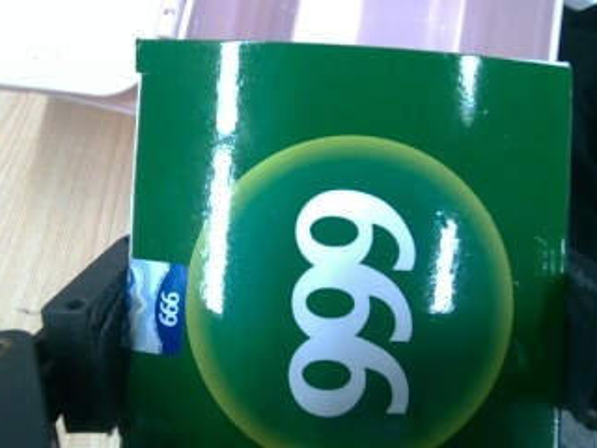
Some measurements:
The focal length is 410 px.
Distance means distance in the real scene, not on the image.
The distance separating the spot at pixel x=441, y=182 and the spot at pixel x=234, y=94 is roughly 4 cm.
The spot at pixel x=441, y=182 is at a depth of 7 cm.
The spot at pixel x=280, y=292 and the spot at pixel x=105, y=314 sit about 3 cm from each other.
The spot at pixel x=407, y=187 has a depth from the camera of 7 cm.
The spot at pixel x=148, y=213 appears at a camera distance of 7 cm.
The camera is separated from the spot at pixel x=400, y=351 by 7 cm.
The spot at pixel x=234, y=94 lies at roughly 7 cm from the camera.
